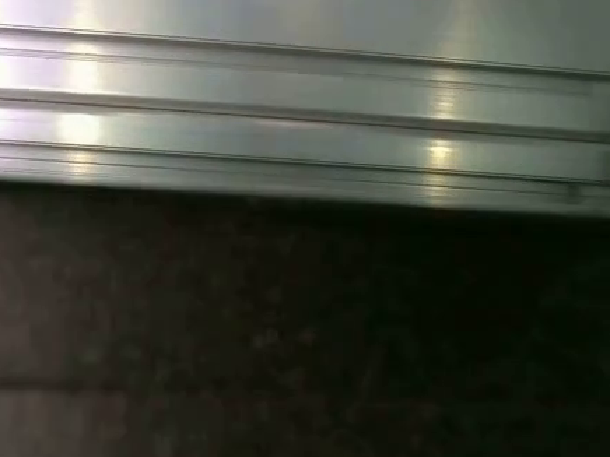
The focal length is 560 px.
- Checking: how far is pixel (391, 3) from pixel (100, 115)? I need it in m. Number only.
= 0.117
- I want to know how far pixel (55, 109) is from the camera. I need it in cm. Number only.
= 19.9
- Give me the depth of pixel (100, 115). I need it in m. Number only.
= 0.201
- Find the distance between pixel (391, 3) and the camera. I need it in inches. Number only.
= 8.1
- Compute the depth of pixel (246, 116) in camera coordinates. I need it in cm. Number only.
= 20.9
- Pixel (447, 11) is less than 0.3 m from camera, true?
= Yes.
